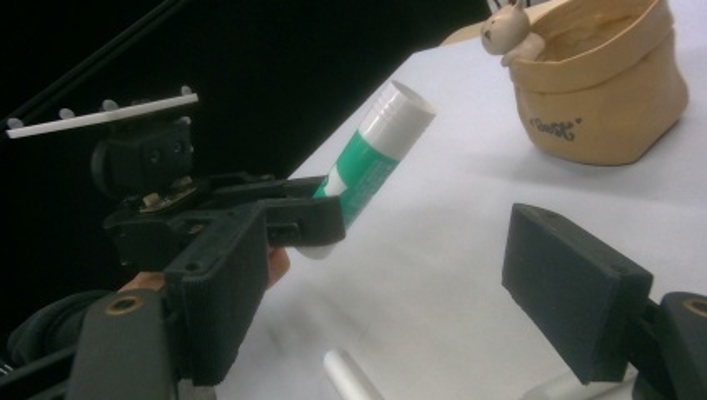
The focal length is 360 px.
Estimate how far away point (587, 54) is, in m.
0.173
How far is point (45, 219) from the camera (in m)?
1.007
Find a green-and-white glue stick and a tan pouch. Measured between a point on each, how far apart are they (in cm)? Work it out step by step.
Green-and-white glue stick: at (396, 120), depth ≈ 15.6 cm
Tan pouch: at (602, 87), depth ≈ 18.2 cm
Difference across the image ≈ 11.1 cm
Depth difference = 18.2 - 15.6 = 2.6 cm
Distance = √(difference across the image² + depth difference²) = √(11.1² + 2.6²) = 11.4 cm
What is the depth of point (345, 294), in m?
0.276
